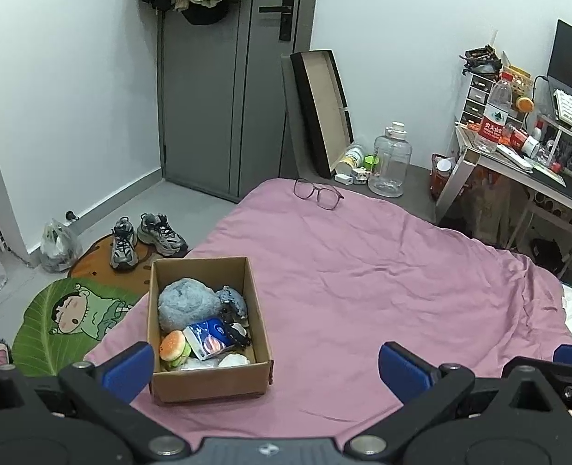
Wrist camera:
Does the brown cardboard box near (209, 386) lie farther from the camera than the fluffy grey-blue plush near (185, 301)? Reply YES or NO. NO
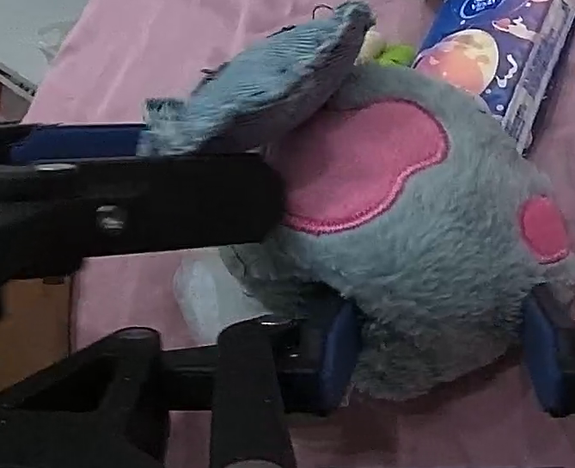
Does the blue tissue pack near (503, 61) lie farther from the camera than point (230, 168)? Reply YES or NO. YES
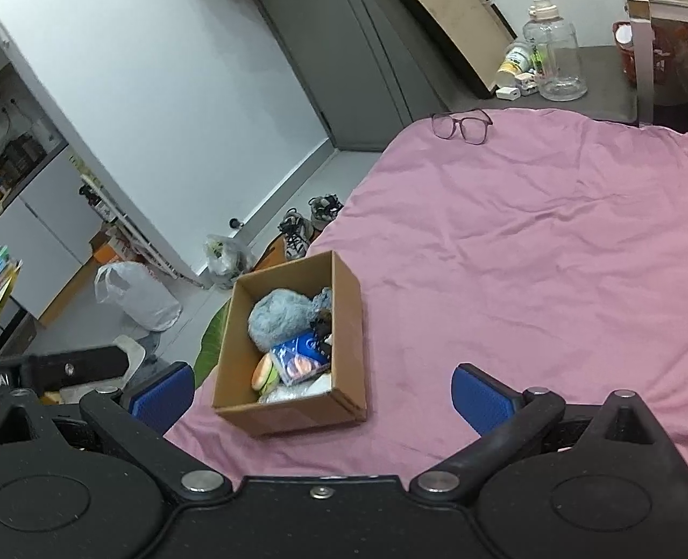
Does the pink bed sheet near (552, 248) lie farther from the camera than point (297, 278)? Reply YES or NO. NO
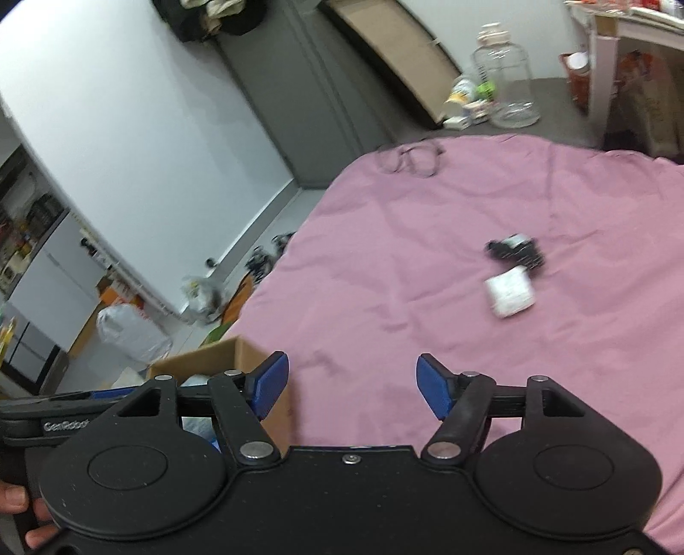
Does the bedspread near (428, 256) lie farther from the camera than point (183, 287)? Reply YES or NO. NO
